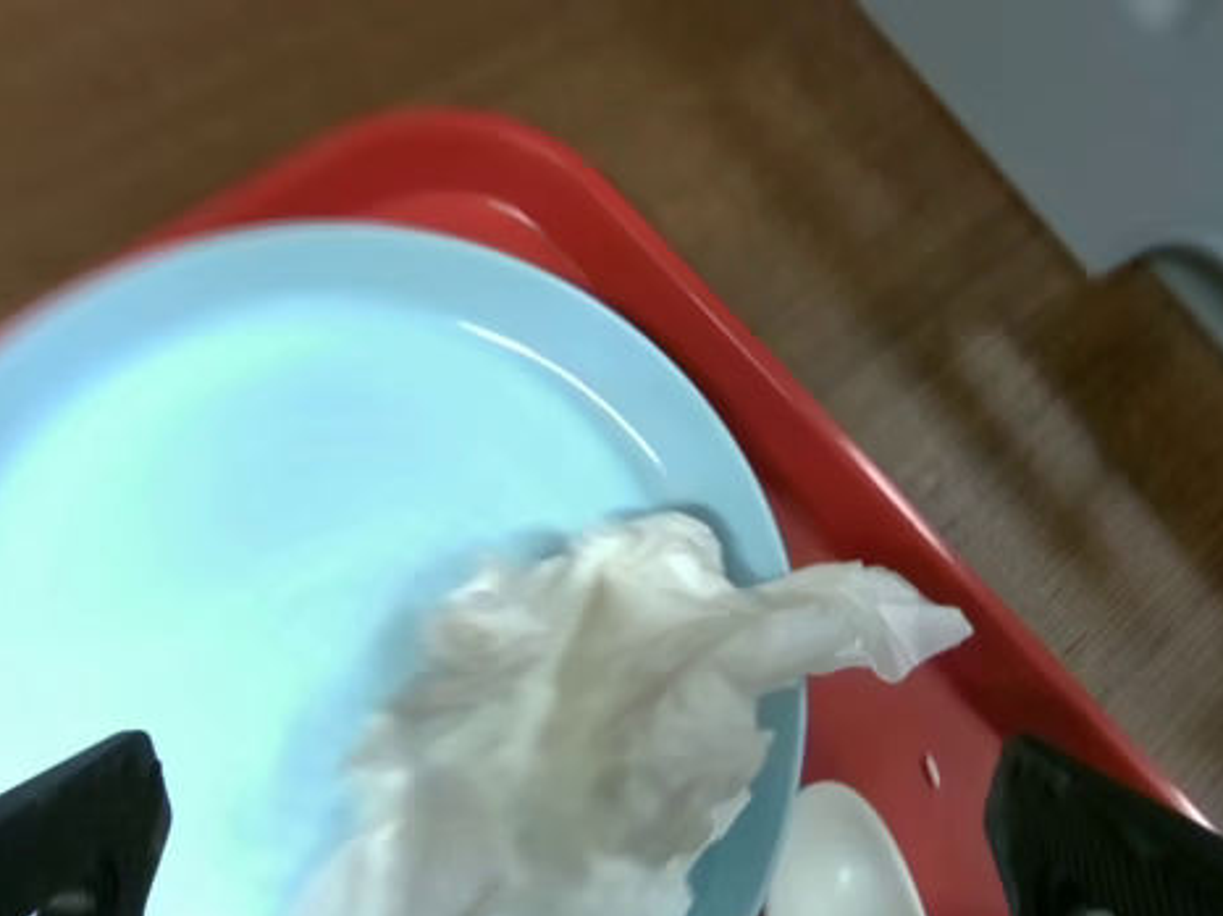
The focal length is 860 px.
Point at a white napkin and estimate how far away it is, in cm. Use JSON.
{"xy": [557, 762], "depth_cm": 14.4}
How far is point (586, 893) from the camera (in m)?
0.135
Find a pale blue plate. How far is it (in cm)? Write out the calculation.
Position in the image: (316, 410)
Opposite edges: (17, 329), (340, 782)
Apparent size = sqrt((340 - 17)^2 + (782 - 329)^2) = 556 px
Physical size: about 11.1 cm
Depth = focal length * physical size / apparent size = 860 * 11.1 / 556 = 17.2 cm
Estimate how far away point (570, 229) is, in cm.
20.6
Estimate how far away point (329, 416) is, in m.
0.187
